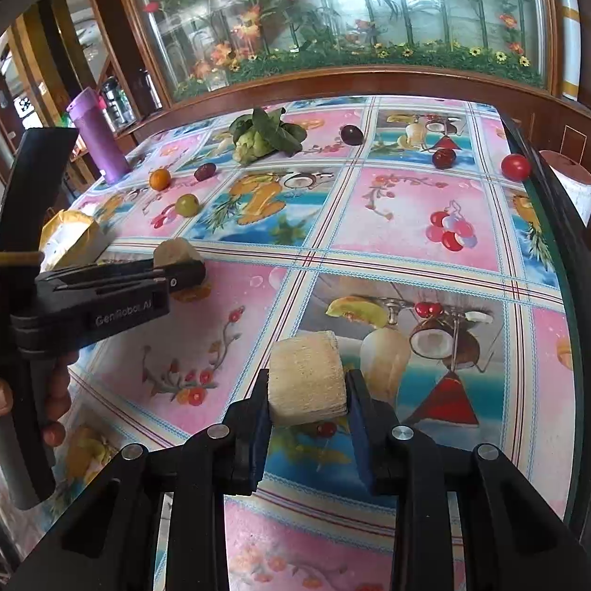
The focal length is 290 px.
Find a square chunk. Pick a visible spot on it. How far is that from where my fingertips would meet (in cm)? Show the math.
Where the fingertips would meet: pixel (308, 382), depth ≈ 12.9 cm
Square chunk: pixel (306, 379), depth ≈ 10.6 cm
Forward = object depth − fingertip depth = 10.6 − 12.9 = -2.3 cm
Right of the fingertips ≈ -0.1 cm
Down from the fingertips ≈ -0.8 cm
Distance = √(forward² + right² + down²) = √((-2.3)² + (-0.1)² + (-0.8)²) = 2.4 cm
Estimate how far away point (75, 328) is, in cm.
8.8
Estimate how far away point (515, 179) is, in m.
0.218
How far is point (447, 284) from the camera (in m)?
0.167
